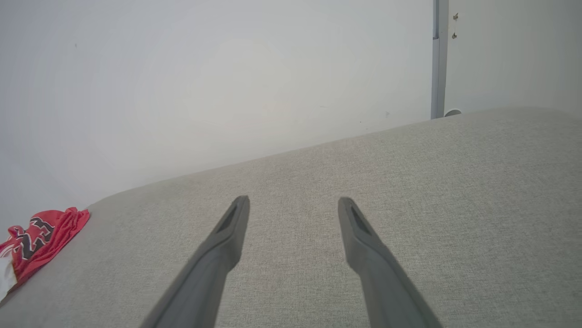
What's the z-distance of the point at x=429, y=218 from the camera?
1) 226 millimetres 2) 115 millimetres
1
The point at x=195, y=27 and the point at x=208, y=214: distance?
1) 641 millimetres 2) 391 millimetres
2
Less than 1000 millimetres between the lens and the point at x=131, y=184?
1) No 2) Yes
2
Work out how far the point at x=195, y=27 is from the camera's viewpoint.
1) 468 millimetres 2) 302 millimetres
1
